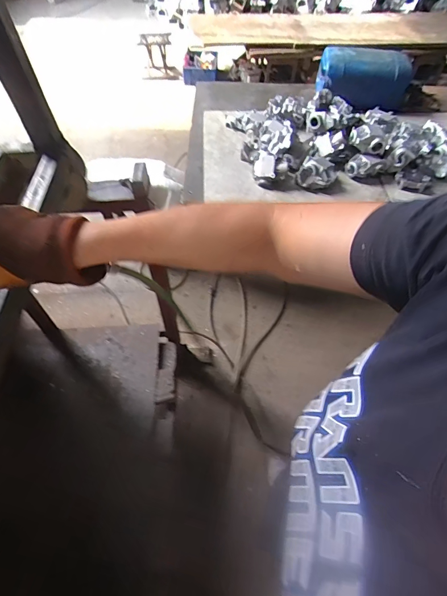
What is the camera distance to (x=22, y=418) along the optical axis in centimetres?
100.7

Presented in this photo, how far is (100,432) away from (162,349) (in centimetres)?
34.6

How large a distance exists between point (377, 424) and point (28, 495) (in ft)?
3.432

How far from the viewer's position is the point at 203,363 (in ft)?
5.068

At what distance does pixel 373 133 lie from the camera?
5.150ft

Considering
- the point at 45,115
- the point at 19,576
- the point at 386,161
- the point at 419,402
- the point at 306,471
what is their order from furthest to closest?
1. the point at 386,161
2. the point at 19,576
3. the point at 45,115
4. the point at 306,471
5. the point at 419,402

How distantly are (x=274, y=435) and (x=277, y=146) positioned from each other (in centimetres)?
128.2

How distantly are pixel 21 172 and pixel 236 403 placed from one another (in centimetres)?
108.2

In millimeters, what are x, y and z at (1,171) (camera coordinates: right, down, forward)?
(-387, -221, 610)

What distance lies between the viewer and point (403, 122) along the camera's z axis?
1800 millimetres

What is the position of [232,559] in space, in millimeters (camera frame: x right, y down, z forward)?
(29, 812, 1084)

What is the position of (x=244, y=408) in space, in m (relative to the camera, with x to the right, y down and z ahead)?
(0.084, 0.435, 1.382)

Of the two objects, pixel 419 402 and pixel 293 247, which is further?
pixel 293 247

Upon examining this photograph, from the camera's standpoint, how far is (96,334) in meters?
1.315

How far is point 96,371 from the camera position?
124.3 cm

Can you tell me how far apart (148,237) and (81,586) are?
1027 mm

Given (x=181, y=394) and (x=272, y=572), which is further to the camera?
(x=181, y=394)

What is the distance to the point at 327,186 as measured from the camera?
157.0 centimetres

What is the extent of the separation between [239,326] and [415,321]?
1291 mm

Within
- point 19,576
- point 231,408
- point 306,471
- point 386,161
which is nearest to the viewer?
point 306,471

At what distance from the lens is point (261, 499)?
1.197 metres

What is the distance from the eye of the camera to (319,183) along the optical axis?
61.67 inches
